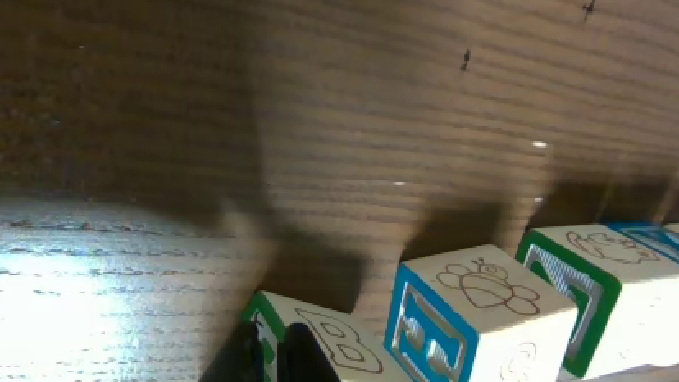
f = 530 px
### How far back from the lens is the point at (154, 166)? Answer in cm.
9.7cm.

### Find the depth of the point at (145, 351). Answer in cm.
11.3cm.

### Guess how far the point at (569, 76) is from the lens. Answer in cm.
14.4cm.

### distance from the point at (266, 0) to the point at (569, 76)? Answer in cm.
8.7cm.

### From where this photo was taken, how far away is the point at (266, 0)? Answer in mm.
95mm.

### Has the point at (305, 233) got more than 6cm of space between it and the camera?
Yes.

